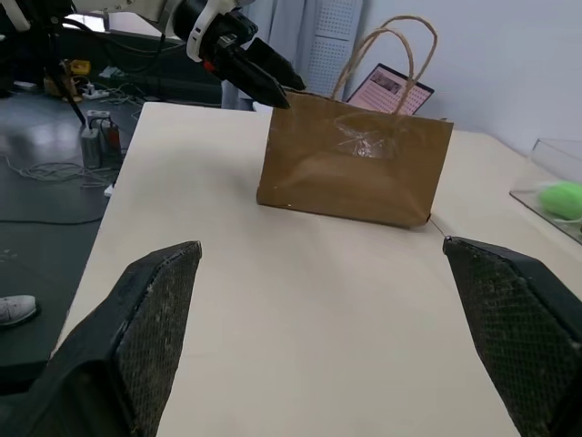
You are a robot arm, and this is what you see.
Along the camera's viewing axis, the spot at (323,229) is 39.5 centimeters out.
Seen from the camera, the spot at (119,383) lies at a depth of 5.8 centimeters.
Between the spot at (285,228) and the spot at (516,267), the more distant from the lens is the spot at (285,228).
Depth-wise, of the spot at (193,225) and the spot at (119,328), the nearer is the spot at (119,328).
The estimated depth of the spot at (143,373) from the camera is 6.5 centimeters.
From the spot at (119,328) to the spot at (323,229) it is 34.1 centimeters.
